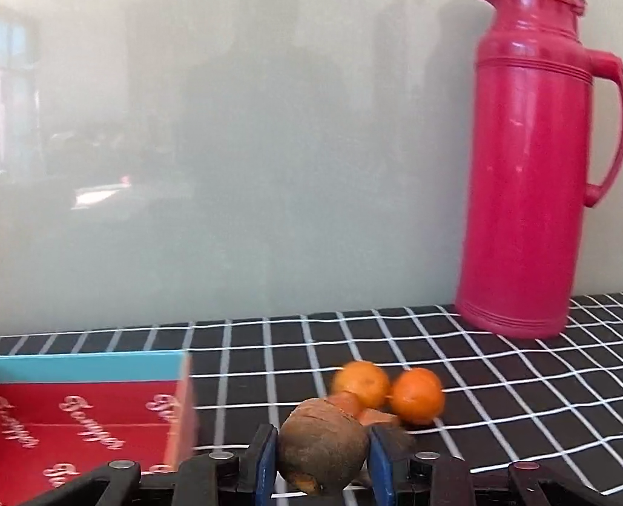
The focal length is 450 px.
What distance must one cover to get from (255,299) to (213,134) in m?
0.19

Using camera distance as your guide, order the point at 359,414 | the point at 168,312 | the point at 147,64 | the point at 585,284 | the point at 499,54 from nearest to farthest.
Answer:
1. the point at 359,414
2. the point at 499,54
3. the point at 147,64
4. the point at 168,312
5. the point at 585,284

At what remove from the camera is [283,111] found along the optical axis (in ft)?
1.50

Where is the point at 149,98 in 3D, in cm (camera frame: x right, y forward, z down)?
(-16.7, 43.4, -16.6)

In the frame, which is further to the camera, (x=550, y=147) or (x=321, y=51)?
(x=321, y=51)

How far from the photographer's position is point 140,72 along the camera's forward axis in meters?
0.42

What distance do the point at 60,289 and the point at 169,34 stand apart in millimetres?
306

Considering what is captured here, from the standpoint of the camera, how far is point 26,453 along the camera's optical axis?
0.24 metres

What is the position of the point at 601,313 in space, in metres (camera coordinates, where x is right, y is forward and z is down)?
(0.360, 0.476, 0.062)

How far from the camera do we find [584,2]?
0.35 metres

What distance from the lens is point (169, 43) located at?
42.2 centimetres

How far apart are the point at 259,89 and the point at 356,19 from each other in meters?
0.13

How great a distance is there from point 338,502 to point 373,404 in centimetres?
7.8

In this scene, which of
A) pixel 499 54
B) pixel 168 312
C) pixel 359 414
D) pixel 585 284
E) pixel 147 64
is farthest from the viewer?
pixel 585 284

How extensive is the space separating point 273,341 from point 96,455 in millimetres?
202

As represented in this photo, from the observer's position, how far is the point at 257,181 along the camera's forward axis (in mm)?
471

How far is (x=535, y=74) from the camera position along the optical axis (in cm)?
36.3

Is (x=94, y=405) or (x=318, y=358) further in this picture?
(x=318, y=358)

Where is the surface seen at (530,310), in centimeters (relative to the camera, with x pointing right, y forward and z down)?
(21.9, 41.5, 5.2)

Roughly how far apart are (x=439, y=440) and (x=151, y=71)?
17.04 inches

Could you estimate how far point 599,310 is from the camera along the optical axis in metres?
0.49

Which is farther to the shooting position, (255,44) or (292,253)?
(292,253)

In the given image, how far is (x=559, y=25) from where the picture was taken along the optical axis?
1.172 ft
